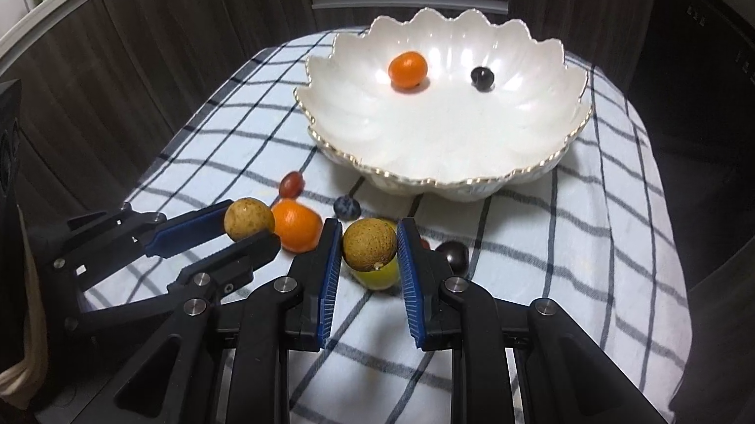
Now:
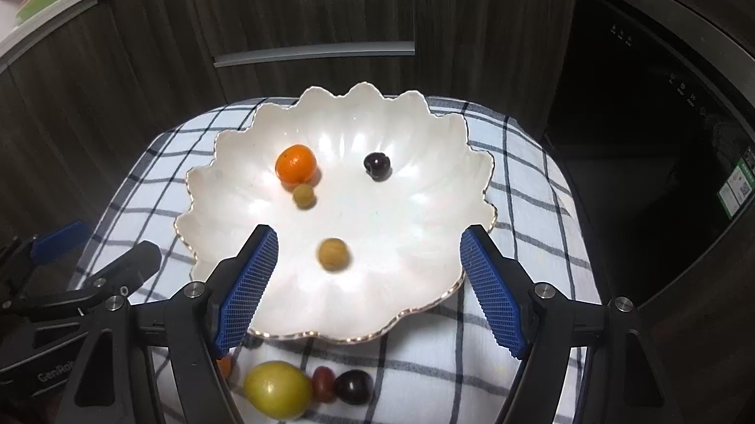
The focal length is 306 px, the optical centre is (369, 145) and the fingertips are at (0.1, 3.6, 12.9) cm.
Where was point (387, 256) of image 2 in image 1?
[490, 148]
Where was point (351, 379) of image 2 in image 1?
[450, 251]
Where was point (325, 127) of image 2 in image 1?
[436, 42]
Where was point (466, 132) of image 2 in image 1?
[562, 56]
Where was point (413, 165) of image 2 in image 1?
[515, 80]
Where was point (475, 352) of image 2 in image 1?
[566, 245]
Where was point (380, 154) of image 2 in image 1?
[485, 68]
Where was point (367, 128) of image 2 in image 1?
[474, 47]
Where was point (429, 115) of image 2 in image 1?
[531, 41]
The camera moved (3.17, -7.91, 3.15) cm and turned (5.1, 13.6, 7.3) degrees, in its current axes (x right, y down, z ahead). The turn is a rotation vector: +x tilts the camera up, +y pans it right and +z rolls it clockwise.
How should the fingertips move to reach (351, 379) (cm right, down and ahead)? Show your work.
In image 1: (450, 251)
Lens distortion: too large to triangulate
Estimated depth ≈ 16.3 cm
Right of the camera ≈ -1.2 cm
Down from the camera ≈ 16.0 cm
Offset = (right, down, depth) - fingertips = (-1.2, 16.0, 16.3) - (0.1, 3.6, 12.9) = (-1.3, 12.4, 3.4) cm
Between the fingers? no
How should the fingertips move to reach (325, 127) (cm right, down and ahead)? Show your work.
In image 1: (436, 42)
Lens distortion: too large to triangulate
Estimated depth ≈ 35.8 cm
Right of the camera = (x - centre x) · depth / focal length = (325 - 369) · 35.8 / 306 = -5.1 cm
Down from the camera = (y - centre y) · depth / focal length = (127 - 145) · 35.8 / 306 = -2.1 cm
Offset = (right, down, depth) - fingertips = (-5.1, -2.1, 35.8) - (0.1, 3.6, 12.9) = (-5.2, -5.7, 22.9) cm
Between the fingers? no
